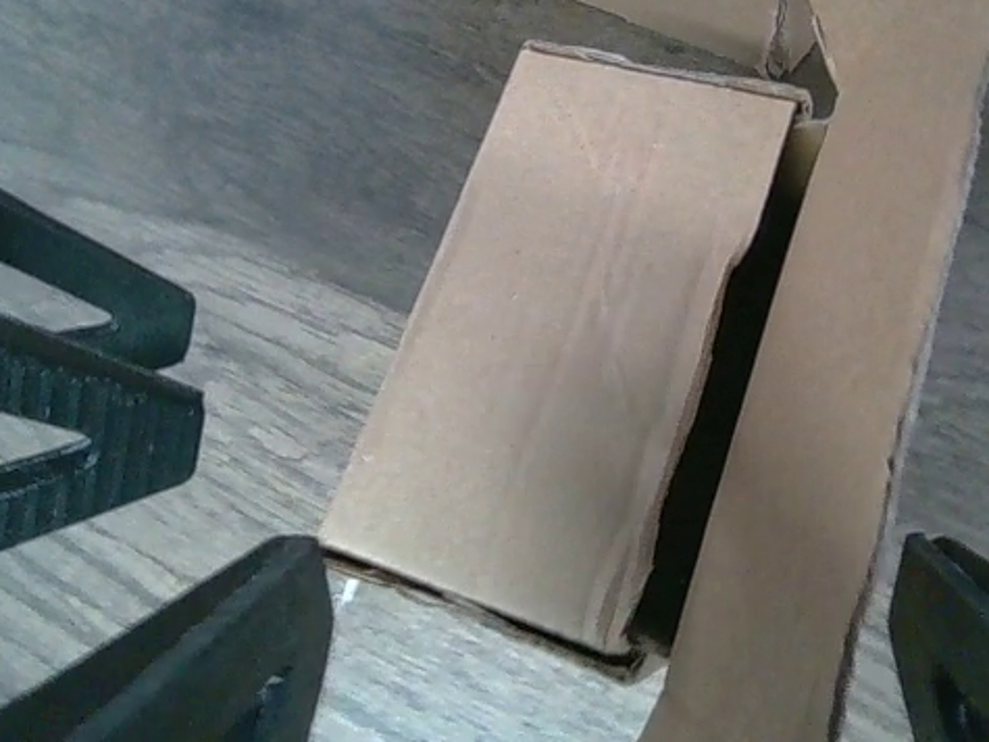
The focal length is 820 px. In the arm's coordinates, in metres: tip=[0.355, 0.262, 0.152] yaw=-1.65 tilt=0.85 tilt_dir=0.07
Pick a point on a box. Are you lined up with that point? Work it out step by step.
Box: pixel (665, 353)
Going straight down, the gripper lands at: (648, 598)
Error right in the image ≈ 0.004 m
Error up in the image ≈ 0.040 m
Image right, in the arm's axes = (cos(yaw), sin(yaw)) = (cos(-1.65), sin(-1.65)) = (-0.079, -0.997)
Image up, in the arm's axes = (-sin(yaw), cos(yaw)) = (0.997, -0.079)
Move = error right × image right + error up × image up = 0.004 × (-0.079, -0.997) + 0.040 × (0.997, -0.079) = (0.040, -0.007) m
Goal = tip + move = (0.355, 0.262) + (0.040, -0.007) = (0.395, 0.255) m
Length of the move = √(0.040² + (-0.007)²) = 0.041 m
Lined up (within 0.02 m)? 0.041 ≥ 0.02, so no
